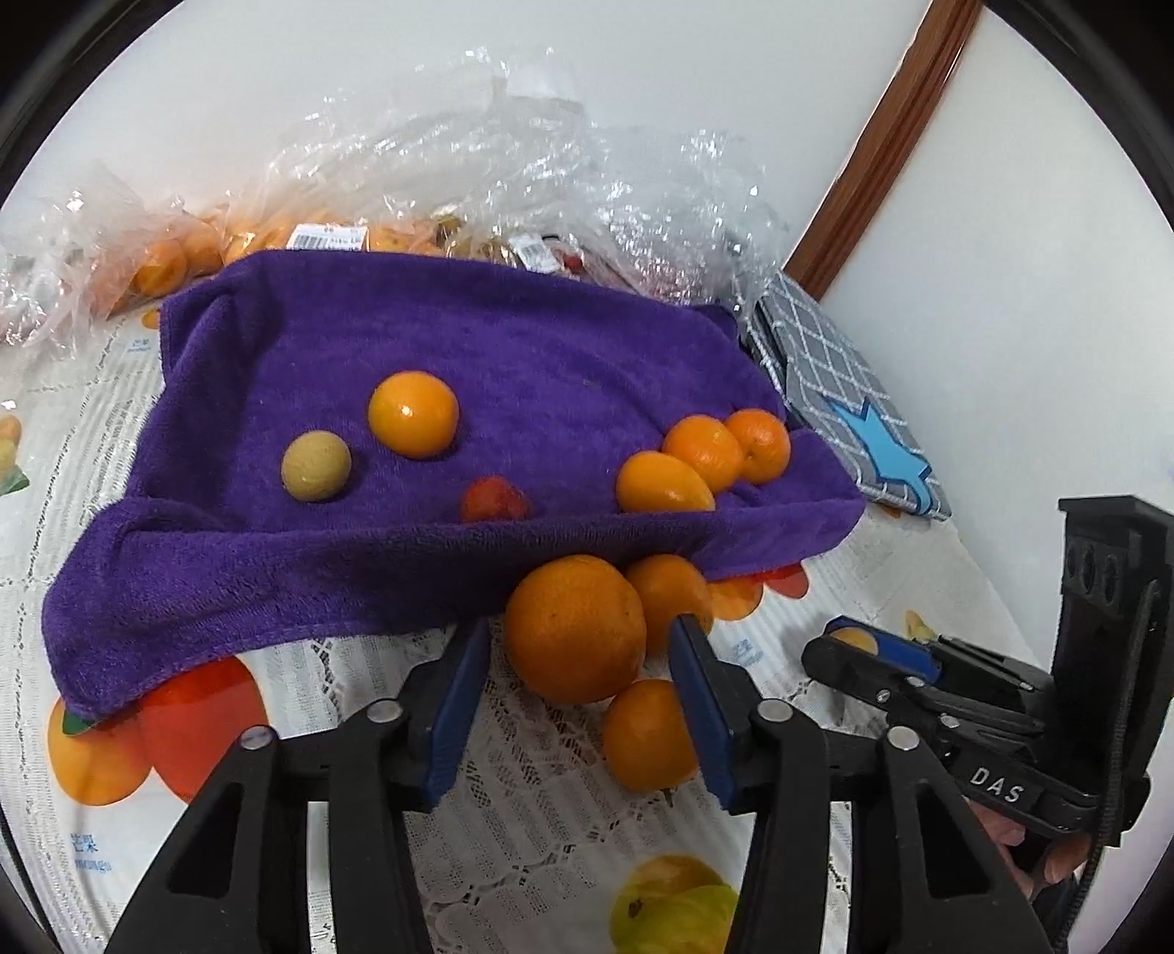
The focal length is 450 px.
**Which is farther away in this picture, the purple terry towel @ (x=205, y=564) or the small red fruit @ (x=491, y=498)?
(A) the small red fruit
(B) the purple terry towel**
A

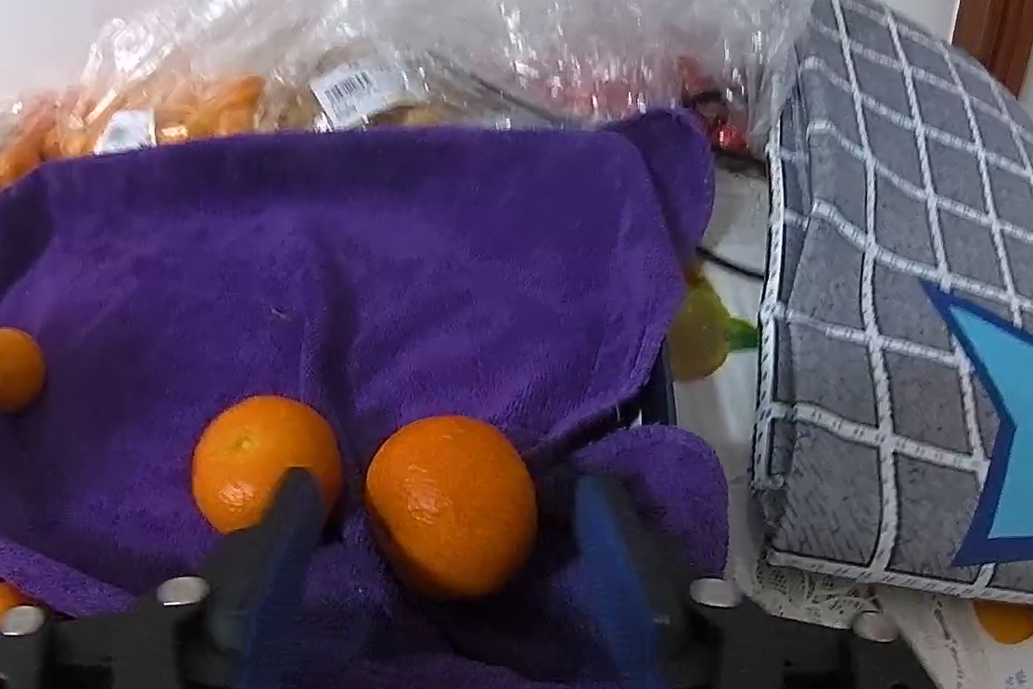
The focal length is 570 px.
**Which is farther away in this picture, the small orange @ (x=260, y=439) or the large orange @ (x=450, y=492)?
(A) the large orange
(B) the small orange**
B

